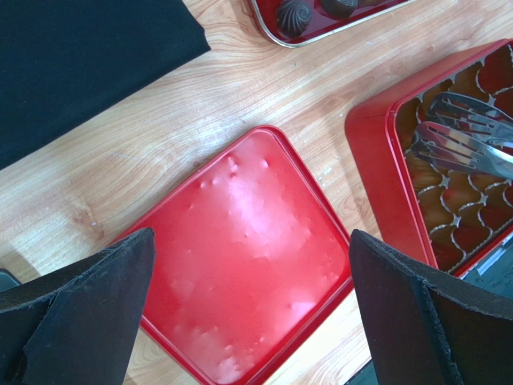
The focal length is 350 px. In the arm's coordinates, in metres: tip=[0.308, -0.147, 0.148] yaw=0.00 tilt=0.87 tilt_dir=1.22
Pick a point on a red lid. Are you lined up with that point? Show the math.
Red lid: pixel (251, 282)
Going straight down, the gripper lands at: (187, 207)
Gap right in the picture ≈ 0.059 m
Gap up in the picture ≈ -0.069 m
Picture right, in the arm's axes = (cos(yaw), sin(yaw)) = (cos(0.00), sin(0.00)) = (1.000, 0.000)
Picture up, in the arm's axes = (-sin(yaw), cos(yaw)) = (0.000, 1.000)
Move = gap right · picture right + gap up · picture up = 0.059 · (1.000, 0.000) + (-0.069) · (0.000, 1.000) = (0.059, -0.069) m
Target = tip + move = (0.308, -0.147) + (0.059, -0.069) = (0.367, -0.216) m
Length of the move = √(0.059² + (-0.069)²) = 0.091 m
Lined up (within 0.02 m)? 0.091 ≥ 0.02, so no
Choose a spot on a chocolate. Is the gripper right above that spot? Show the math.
Chocolate: pixel (287, 16)
Going straight down, the gripper lands at: (187, 207)
Gap right in the picture ≈ 0.078 m
Gap up in the picture ≈ 0.155 m
Picture right, in the arm's axes = (cos(yaw), sin(yaw)) = (cos(0.00), sin(0.00)) = (1.000, 0.000)
Picture up, in the arm's axes = (-sin(yaw), cos(yaw)) = (0.000, 1.000)
Move = gap right · picture right + gap up · picture up = 0.078 · (1.000, 0.000) + 0.155 · (0.000, 1.000) = (0.078, 0.155) m
Target = tip + move = (0.308, -0.147) + (0.078, 0.155) = (0.386, 0.008) m
Length of the move = √(0.078² + 0.155²) = 0.174 m
Lined up (within 0.02 m)? 0.174 ≥ 0.02, so no
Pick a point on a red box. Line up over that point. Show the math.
Red box: pixel (378, 145)
Going straight down, the gripper lands at: (187, 207)
Gap right in the picture ≈ 0.158 m
Gap up in the picture ≈ 0.054 m
Picture right, in the arm's axes = (cos(yaw), sin(yaw)) = (cos(0.00), sin(0.00)) = (1.000, 0.000)
Picture up, in the arm's axes = (-sin(yaw), cos(yaw)) = (0.000, 1.000)
Move = gap right · picture right + gap up · picture up = 0.158 · (1.000, 0.000) + 0.054 · (0.000, 1.000) = (0.158, 0.054) m
Target = tip + move = (0.308, -0.147) + (0.158, 0.054) = (0.466, -0.093) m
Length of the move = √(0.158² + 0.054²) = 0.167 m
Lined up already (within 0.02 m)? 0.167 ≥ 0.02, so no
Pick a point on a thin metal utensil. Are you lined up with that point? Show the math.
Thin metal utensil: pixel (444, 146)
Going straight down, the gripper lands at: (187, 207)
Gap right in the picture ≈ 0.214 m
Gap up in the picture ≈ 0.054 m
Picture right, in the arm's axes = (cos(yaw), sin(yaw)) = (cos(0.00), sin(0.00)) = (1.000, 0.000)
Picture up, in the arm's axes = (-sin(yaw), cos(yaw)) = (0.000, 1.000)
Move = gap right · picture right + gap up · picture up = 0.214 · (1.000, 0.000) + 0.054 · (0.000, 1.000) = (0.214, 0.054) m
Target = tip + move = (0.308, -0.147) + (0.214, 0.054) = (0.522, -0.093) m
Length of the move = √(0.214² + 0.054²) = 0.221 m
Lined up (within 0.02 m)? 0.221 ≥ 0.02, so no
